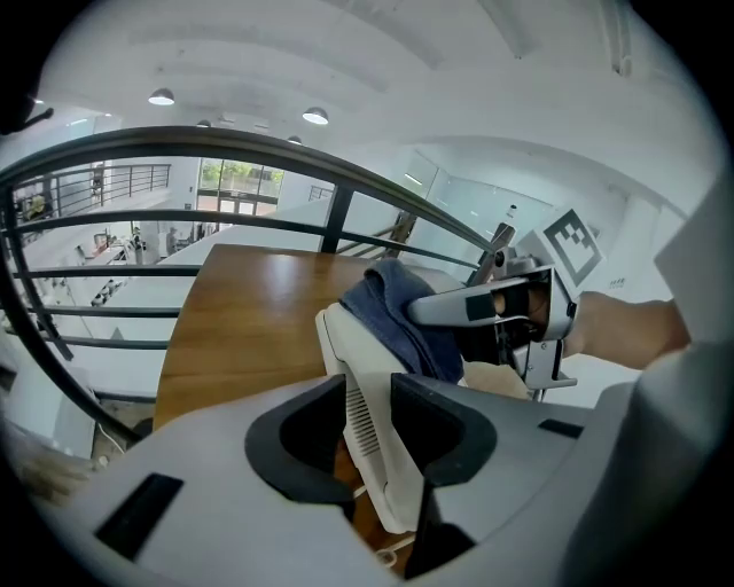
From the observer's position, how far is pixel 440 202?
489.0 cm

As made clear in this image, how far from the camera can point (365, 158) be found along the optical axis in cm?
405.9

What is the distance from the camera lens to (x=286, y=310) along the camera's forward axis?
0.275 meters

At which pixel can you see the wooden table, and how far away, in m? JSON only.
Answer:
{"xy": [252, 334], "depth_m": 0.210}

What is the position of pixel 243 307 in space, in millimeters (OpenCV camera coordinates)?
(-202, 23, 241)

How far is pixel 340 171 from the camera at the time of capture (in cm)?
46.7

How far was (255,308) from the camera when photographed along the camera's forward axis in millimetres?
250

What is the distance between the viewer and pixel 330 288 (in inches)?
15.04

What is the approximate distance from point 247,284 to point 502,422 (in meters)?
0.376

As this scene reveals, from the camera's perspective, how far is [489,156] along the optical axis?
278.1 cm

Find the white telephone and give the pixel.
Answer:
[364, 430]

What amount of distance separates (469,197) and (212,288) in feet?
18.824

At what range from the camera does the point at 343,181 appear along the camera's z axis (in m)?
0.499

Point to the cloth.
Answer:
[397, 311]

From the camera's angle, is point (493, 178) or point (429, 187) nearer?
point (493, 178)

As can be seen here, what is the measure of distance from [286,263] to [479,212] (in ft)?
17.429

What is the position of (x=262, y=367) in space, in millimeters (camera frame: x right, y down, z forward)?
(-129, 89, 179)

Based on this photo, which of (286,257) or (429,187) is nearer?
(286,257)

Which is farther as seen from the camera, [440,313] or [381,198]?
[381,198]

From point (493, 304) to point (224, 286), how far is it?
390 mm

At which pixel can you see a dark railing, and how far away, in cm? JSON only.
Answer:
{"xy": [288, 148], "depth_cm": 36.5}
